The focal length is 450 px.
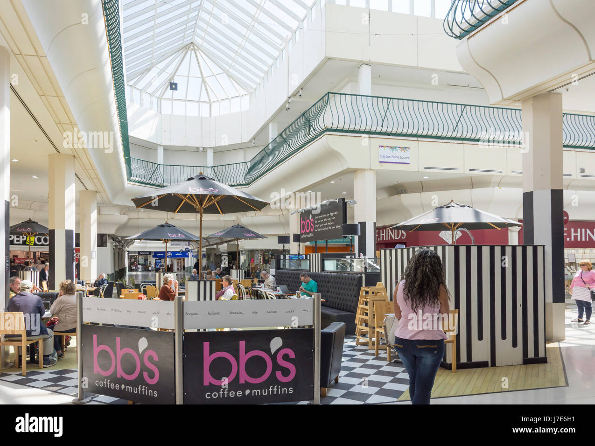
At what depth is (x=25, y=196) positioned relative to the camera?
681 inches

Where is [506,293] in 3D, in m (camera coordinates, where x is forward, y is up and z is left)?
(5.97, -0.92, -2.74)

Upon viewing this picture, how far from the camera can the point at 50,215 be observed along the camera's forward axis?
982 centimetres

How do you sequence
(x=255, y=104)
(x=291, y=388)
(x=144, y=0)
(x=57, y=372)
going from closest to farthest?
1. (x=291, y=388)
2. (x=57, y=372)
3. (x=144, y=0)
4. (x=255, y=104)

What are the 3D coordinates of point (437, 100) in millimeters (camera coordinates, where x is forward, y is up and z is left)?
(15961, 4298, -4896)

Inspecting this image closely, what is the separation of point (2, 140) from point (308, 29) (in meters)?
11.7

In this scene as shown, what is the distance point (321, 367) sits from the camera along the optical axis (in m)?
4.54

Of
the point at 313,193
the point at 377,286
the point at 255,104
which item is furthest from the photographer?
the point at 255,104

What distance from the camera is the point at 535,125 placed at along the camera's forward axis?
24.2ft

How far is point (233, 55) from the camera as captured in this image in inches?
847

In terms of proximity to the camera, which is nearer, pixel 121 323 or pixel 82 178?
pixel 121 323

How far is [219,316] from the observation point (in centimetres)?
383

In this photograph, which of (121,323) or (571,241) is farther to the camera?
(571,241)

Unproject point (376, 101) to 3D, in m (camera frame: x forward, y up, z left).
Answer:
(13.14, 3.53, -2.28)

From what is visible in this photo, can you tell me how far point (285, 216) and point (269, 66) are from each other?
692 centimetres

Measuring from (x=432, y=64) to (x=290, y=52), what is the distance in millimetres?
5357

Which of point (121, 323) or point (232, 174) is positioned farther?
point (232, 174)

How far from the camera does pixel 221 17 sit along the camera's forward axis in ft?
60.8

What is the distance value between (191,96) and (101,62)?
19793 mm

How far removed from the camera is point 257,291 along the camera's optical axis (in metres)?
10.0

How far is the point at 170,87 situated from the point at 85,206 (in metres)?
11.4

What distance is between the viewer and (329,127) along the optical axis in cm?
1215

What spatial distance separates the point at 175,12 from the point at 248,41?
3.19 meters
